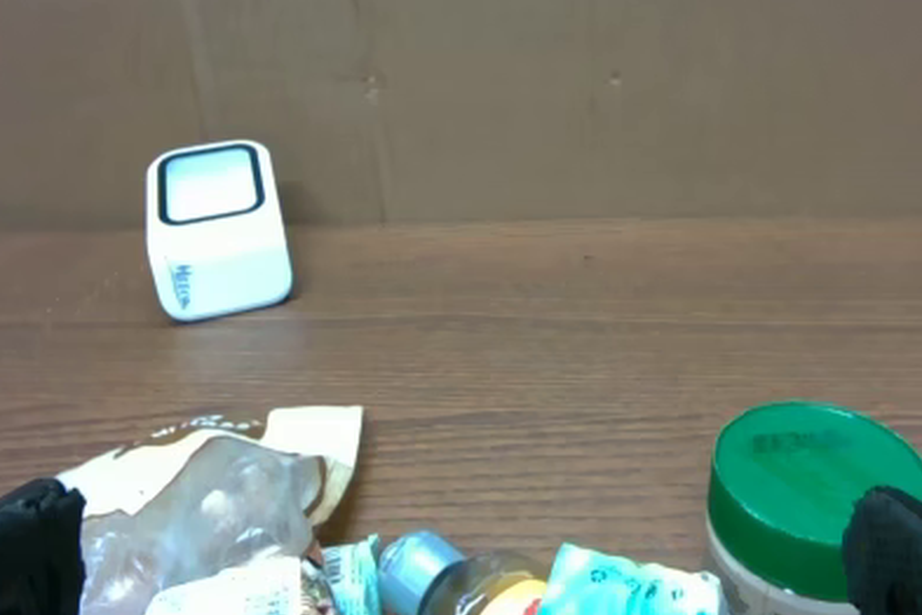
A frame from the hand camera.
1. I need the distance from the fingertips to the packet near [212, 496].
That's about 9.3 in.
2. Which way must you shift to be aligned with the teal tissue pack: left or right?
Going by the photo, right.
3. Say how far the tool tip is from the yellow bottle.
The yellow bottle is 7.3 in away.
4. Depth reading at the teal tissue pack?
Roughly 8.3 in from the viewpoint.
